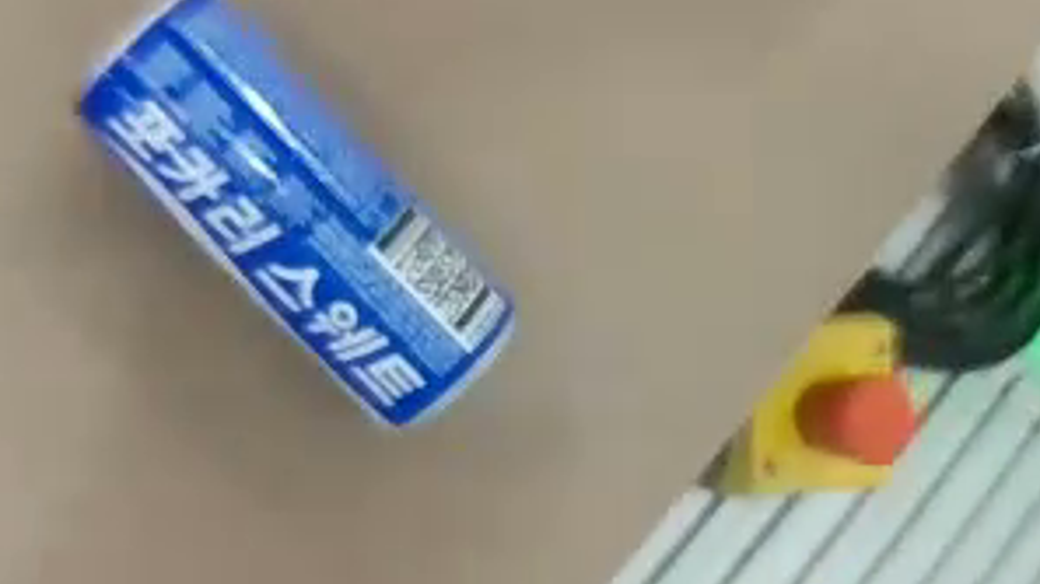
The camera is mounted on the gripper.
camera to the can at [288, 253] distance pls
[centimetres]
about 33.0 centimetres
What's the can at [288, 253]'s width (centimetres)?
about 5.0 centimetres
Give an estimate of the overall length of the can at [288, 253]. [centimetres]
about 13.1 centimetres
